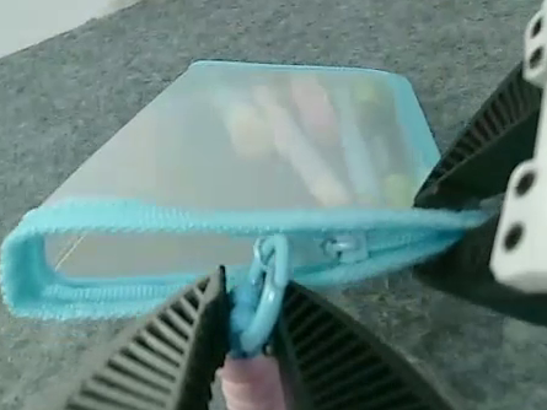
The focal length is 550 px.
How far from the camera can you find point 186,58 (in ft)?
1.14

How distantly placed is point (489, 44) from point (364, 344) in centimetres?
25.0

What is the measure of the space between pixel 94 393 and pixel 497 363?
15.7 centimetres

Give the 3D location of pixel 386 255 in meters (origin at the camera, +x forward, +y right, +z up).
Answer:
(0.145, 0.030, -0.013)

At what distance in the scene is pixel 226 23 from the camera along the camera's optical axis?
14.24 inches

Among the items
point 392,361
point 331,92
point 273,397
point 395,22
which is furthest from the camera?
point 395,22

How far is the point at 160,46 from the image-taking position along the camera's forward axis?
1.189 ft

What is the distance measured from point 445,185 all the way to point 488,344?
0.253ft

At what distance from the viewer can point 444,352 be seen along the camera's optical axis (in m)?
0.20

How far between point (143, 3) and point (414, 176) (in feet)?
0.84

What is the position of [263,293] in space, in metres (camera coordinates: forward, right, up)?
(0.116, -0.002, -0.018)

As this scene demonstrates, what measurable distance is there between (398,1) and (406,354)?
223mm

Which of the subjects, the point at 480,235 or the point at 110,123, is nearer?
the point at 480,235

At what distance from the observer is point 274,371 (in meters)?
0.12

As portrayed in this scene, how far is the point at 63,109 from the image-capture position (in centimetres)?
34.4

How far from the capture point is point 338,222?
0.424 feet

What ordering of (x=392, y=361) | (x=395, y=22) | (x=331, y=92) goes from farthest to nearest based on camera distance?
(x=395, y=22) → (x=331, y=92) → (x=392, y=361)

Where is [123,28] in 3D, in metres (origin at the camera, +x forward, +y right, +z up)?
(0.384, -0.103, 0.122)

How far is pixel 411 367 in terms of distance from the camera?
0.298 ft

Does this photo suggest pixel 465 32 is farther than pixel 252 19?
No

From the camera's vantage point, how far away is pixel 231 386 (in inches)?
5.00

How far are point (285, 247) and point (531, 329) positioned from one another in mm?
128

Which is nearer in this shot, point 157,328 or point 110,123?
point 157,328
